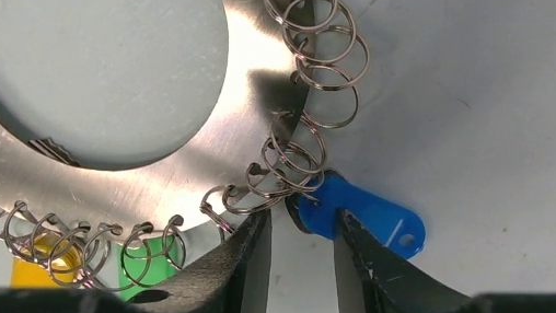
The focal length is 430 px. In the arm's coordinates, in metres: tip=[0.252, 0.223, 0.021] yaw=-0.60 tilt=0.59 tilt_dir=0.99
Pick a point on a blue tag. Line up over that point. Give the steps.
Blue tag: at (395, 225)
Going straight down, the gripper lands at: (301, 214)
Offset right in the image ≈ 0.032 m
Offset up in the image ≈ -0.003 m
Image right, in the arm's axes = (cos(yaw), sin(yaw)) = (cos(-0.60), sin(-0.60)) = (0.825, -0.565)
Image up, in the arm's axes = (-sin(yaw), cos(yaw)) = (0.565, 0.825)
Move = offset right × image right + offset up × image up = 0.032 × (0.825, -0.565) + (-0.003) × (0.565, 0.825) = (0.025, -0.021) m
Target = tip + move = (0.252, 0.223) + (0.025, -0.021) = (0.277, 0.202) m
Length of the move = √(0.025² + (-0.021)²) = 0.033 m
Lined up to begin with (within 0.02 m)? 0.033 ≥ 0.02, so no
